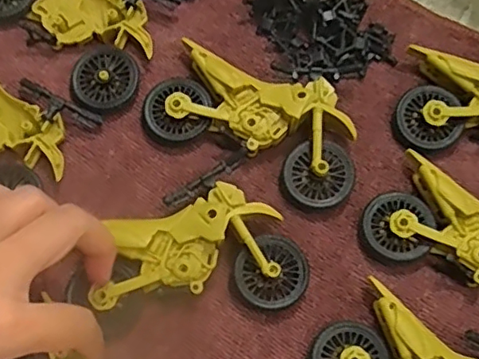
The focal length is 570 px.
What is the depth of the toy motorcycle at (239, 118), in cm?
30.2
